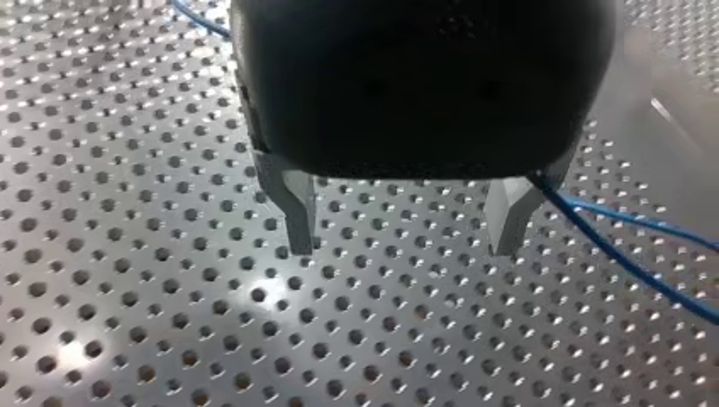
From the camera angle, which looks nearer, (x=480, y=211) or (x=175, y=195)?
(x=175, y=195)

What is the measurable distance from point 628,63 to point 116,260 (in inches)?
16.36

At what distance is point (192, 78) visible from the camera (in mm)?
348

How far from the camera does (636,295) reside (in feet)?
1.01

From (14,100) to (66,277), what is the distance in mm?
132

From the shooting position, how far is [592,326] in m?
0.29

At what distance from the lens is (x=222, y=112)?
336 millimetres

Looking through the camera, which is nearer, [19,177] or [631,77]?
[19,177]

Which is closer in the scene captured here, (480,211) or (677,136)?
(480,211)

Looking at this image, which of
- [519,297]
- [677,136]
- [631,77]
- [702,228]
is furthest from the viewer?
[631,77]

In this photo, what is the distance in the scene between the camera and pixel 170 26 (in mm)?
372

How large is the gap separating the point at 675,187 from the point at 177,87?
35.0 cm

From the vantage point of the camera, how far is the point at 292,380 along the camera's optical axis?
252 millimetres

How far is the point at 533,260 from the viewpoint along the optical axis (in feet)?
1.02

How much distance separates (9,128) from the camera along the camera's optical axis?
1.000ft

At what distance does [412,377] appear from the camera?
26.2cm

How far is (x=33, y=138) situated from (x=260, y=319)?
177 millimetres

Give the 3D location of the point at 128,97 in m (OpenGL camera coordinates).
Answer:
(-0.152, 0.078, -0.332)

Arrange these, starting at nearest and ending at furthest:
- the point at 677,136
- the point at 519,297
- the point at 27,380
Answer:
the point at 27,380
the point at 519,297
the point at 677,136

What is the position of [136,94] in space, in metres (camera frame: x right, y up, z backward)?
(-0.148, 0.081, -0.334)

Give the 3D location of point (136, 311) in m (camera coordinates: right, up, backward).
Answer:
(-0.114, -0.046, -0.258)

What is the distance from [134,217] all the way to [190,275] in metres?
0.05

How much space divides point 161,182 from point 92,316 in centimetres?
8.7
